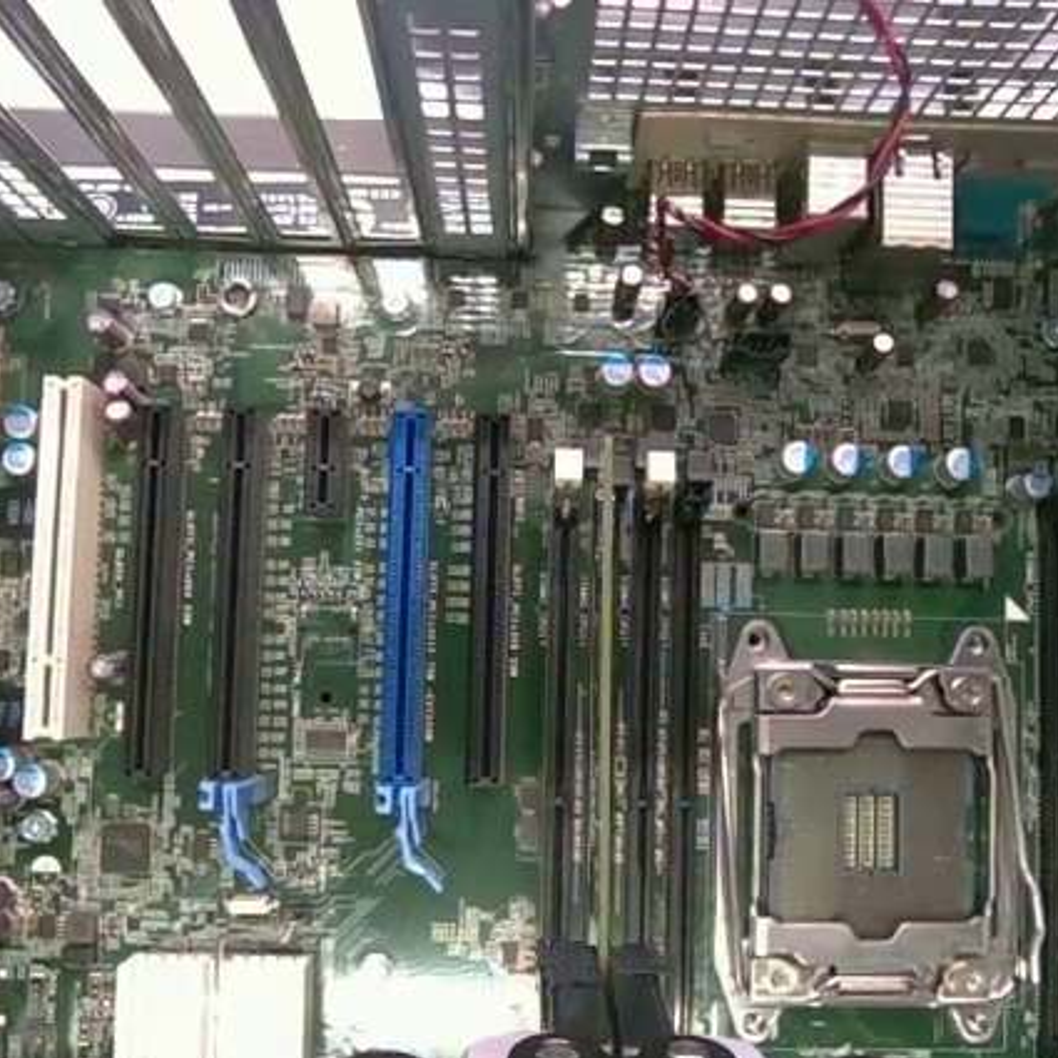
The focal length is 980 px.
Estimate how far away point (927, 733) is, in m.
0.240
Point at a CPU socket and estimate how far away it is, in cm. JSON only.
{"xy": [872, 860], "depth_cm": 24.1}
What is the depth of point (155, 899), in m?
0.237
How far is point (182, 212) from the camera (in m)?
0.231
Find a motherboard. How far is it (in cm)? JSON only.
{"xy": [431, 621], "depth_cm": 24.4}
